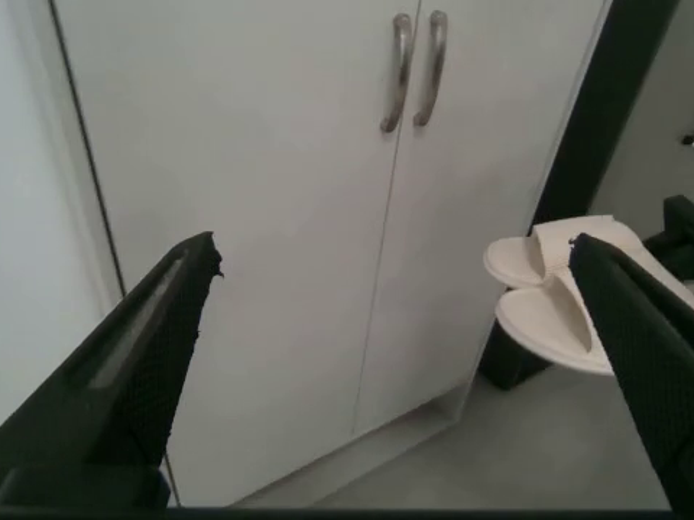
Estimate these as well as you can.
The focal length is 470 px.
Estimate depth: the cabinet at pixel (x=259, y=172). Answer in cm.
About 26.2 cm from the camera.
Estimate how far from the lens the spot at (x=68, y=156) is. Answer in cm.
Around 19.8 cm.
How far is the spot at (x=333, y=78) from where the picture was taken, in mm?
262 mm, roughly.
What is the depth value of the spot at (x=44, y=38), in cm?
17.4 cm, roughly.
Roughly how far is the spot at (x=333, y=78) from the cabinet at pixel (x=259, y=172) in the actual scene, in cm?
Straight line: 6.6 cm.
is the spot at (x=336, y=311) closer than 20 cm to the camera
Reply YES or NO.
NO
